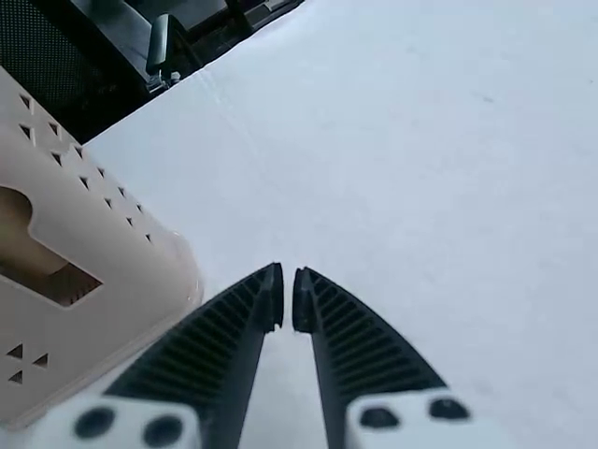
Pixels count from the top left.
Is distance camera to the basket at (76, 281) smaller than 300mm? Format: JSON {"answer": true}
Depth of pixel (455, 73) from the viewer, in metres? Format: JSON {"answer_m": 0.286}
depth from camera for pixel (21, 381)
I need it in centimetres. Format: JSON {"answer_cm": 21.2}
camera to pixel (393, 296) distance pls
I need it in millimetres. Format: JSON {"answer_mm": 210}
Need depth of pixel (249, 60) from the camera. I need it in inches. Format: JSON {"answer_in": 15.1}
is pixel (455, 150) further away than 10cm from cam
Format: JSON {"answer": true}
